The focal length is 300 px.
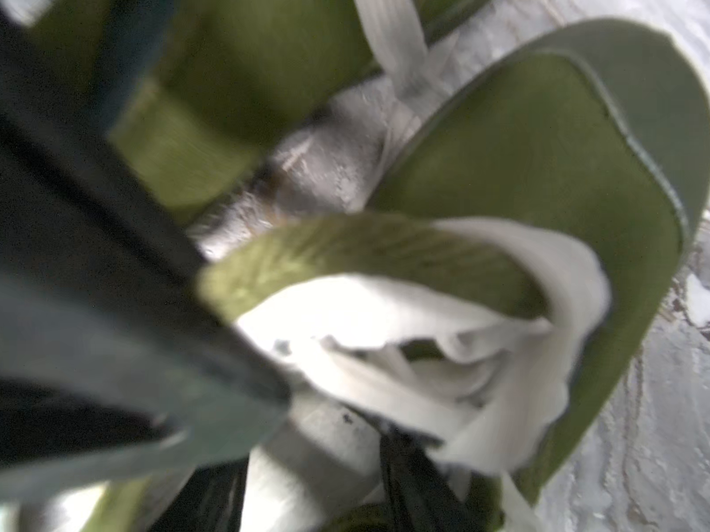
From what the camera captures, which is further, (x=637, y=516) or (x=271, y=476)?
(x=637, y=516)

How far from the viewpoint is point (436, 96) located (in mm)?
137

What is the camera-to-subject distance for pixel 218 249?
0.118 m

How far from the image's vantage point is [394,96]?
0.134 meters

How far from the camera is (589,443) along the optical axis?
0.479 feet

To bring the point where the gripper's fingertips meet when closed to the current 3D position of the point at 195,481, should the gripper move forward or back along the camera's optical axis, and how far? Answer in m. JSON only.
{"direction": "back", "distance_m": 0.032}

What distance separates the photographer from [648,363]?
0.499 ft

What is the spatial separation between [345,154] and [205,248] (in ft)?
0.231

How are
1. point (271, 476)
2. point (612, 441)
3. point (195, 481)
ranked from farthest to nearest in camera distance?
point (612, 441) → point (271, 476) → point (195, 481)

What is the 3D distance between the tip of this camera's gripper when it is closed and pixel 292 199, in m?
0.082

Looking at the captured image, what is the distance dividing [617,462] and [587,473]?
0.015 meters

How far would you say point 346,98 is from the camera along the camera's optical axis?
5.12 inches

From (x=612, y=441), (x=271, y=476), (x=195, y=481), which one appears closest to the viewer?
(x=195, y=481)

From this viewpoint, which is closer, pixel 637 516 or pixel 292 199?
pixel 292 199

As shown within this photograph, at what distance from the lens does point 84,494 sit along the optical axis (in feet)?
0.357

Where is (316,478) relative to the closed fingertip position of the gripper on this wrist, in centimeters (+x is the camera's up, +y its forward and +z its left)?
(-3.4, 3.0, 0.5)

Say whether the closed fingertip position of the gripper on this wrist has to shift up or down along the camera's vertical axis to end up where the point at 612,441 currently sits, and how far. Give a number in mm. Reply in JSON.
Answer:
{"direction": "down", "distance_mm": 23}

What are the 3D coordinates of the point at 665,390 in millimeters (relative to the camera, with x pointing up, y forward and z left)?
(-52, 153, -136)

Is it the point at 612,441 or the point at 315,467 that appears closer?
the point at 315,467

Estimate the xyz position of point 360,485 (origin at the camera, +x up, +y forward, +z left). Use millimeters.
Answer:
(-86, 128, -1)

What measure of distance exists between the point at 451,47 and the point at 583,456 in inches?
6.97

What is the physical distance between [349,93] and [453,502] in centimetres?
13.5

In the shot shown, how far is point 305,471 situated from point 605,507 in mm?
131

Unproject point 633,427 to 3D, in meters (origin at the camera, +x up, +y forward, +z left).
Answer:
(-0.066, 0.150, -0.120)

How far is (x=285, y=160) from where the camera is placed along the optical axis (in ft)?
0.409

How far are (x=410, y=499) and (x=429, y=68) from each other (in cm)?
14.8

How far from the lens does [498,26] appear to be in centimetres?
14.1
